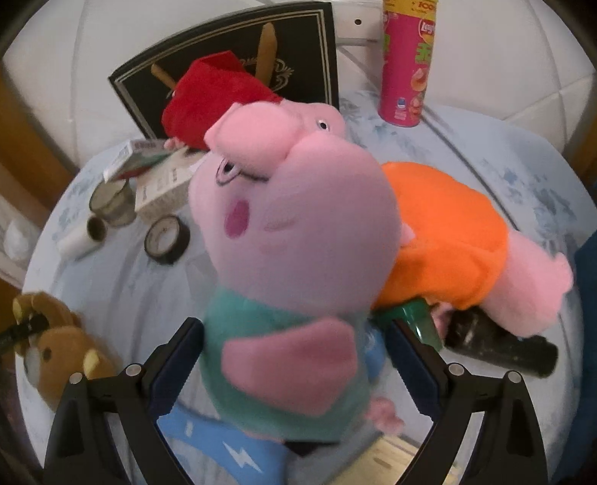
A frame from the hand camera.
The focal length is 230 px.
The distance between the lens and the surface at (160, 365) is 0.065 metres.
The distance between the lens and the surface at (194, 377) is 0.169 metres.
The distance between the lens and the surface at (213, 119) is 0.183 metres.
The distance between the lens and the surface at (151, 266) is 0.229 metres.
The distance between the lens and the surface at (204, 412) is 0.153 metres.
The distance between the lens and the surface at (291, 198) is 0.074 metres.
